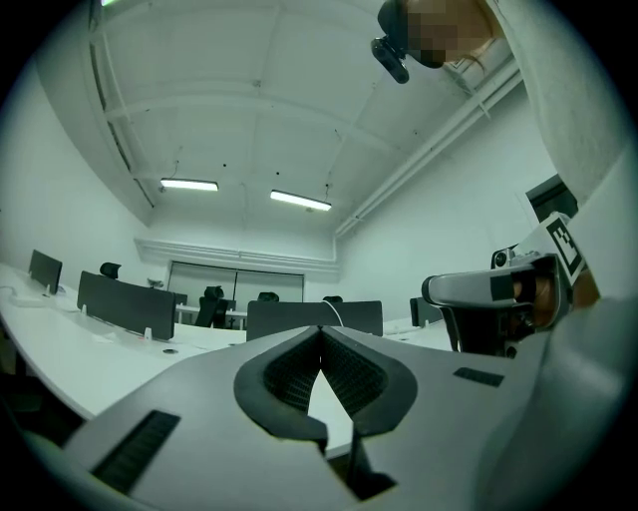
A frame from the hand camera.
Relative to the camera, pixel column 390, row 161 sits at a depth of 7.8 ft.
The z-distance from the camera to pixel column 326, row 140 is 7.0 ft.
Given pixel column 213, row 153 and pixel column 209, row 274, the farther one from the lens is pixel column 209, row 274.
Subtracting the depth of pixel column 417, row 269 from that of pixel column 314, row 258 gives 4.9 ft.
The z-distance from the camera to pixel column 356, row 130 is 6.2 ft.
